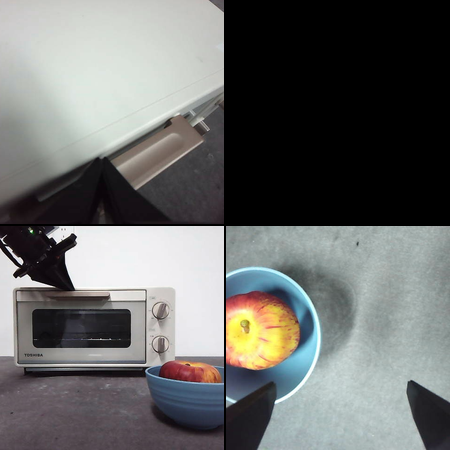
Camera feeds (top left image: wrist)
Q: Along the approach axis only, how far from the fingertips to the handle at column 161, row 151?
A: roughly 2 centimetres
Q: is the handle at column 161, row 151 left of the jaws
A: nope
